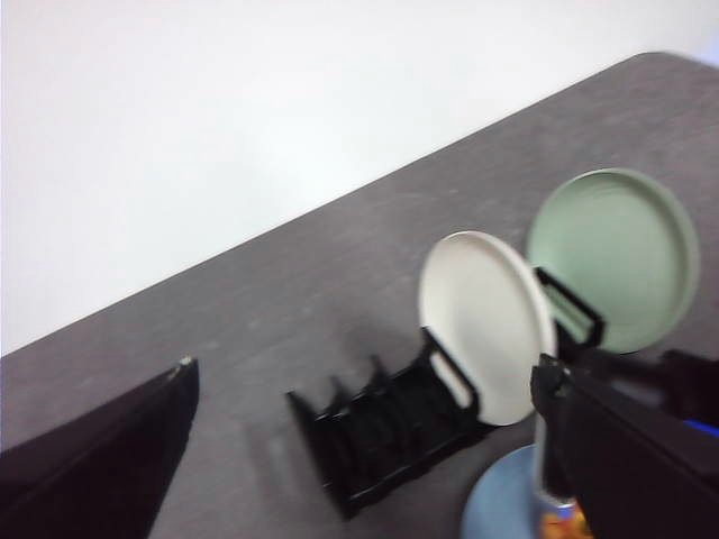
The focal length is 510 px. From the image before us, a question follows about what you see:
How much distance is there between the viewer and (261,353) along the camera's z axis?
70.9 cm

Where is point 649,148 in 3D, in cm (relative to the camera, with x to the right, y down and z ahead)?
(45.5, -19.6, 82.7)

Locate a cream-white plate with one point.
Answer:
[482, 327]

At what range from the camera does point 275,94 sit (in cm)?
78.4

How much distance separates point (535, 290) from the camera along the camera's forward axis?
45.2 centimetres

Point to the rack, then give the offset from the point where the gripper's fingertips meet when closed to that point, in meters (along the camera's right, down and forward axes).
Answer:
(382, 439), offset (0.016, 0.160, 0.431)

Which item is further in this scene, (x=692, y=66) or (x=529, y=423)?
(x=692, y=66)

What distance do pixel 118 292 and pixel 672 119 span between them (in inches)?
38.53

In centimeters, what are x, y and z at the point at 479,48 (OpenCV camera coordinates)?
(19.3, -38.4, 88.9)

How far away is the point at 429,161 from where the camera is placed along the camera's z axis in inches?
37.76

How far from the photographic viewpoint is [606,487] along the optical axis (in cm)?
10.2

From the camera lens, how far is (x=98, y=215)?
77.1 centimetres

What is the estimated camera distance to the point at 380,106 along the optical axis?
0.87m

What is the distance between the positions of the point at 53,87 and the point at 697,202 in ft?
2.88

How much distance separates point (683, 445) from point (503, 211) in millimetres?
743

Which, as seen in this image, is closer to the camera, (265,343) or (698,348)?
(698,348)

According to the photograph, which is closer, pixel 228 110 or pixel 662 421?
pixel 662 421

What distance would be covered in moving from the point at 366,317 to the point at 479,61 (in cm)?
51.3

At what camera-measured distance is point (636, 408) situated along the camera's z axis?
10.0 cm
